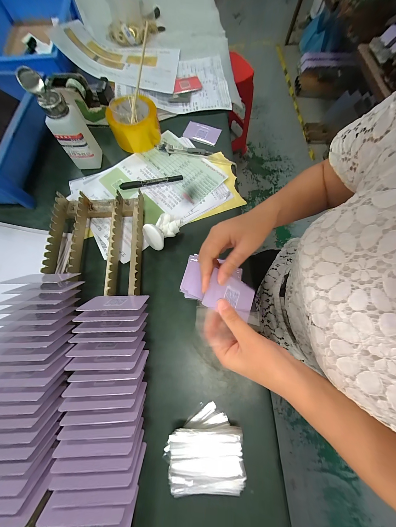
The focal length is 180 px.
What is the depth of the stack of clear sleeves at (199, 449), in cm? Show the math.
Opposite edges: (210, 401), (210, 494)
Physical size parallel to the image plane ≈ 13.2 cm
Apparent size = 494 - 401 = 93 px
Depth = focal length × physical size / apparent size = 180 × 13.2 / 93 = 25.5 cm
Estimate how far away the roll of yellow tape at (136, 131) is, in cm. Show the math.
Opposite edges: (132, 95), (132, 153)
Physical size parallel to the image plane ≈ 13.2 cm
Apparent size = 153 - 95 = 58 px
Depth = focal length × physical size / apparent size = 180 × 13.2 / 58 = 41.0 cm
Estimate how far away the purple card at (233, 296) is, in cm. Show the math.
Opposite edges: (208, 286), (252, 303)
Physical size parallel to the image plane ≈ 6.7 cm
Apparent size = √((252 - 208)² + (303 - 286)²) = 47 px
Depth = focal length × physical size / apparent size = 180 × 6.7 / 47 = 25.7 cm
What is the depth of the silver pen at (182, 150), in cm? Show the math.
Opposite edges: (156, 146), (209, 155)
Physical size parallel to the image plane ≈ 12.7 cm
Apparent size = √((209 - 156)² + (155 - 146)²) = 54 px
Depth = focal length × physical size / apparent size = 180 × 12.7 / 54 = 42.3 cm
